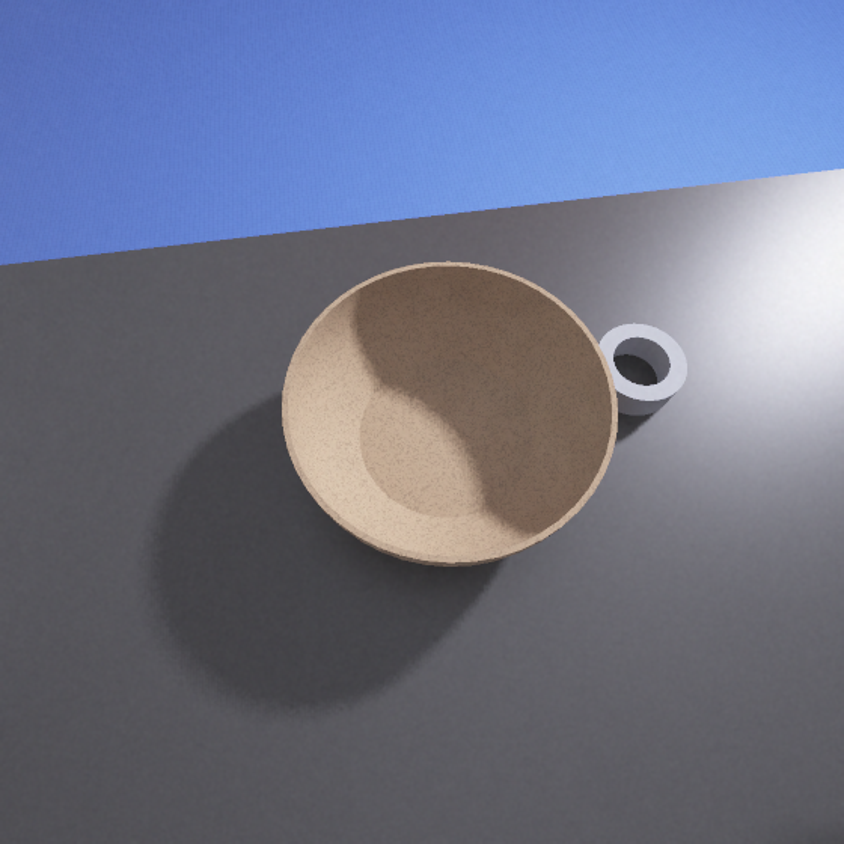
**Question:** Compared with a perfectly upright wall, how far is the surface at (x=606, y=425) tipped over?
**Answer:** 7 deg

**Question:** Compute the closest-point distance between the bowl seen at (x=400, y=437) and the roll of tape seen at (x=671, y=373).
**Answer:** 2 centimeters

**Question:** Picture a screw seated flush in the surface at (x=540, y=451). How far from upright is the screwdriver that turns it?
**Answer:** 33 deg

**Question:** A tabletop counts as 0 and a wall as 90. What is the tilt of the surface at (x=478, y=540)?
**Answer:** 45 deg

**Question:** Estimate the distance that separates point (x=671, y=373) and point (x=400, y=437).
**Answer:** 16 centimeters

